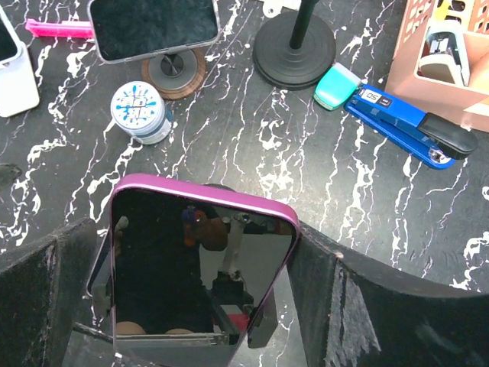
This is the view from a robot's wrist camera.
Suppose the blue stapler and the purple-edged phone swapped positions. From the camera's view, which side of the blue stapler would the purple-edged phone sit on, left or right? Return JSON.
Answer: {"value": "right"}
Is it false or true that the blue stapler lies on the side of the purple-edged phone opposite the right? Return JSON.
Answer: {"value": "false"}
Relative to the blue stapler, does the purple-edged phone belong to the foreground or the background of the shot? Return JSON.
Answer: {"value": "the foreground"}
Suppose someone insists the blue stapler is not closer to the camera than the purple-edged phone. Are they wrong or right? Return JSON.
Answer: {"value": "right"}
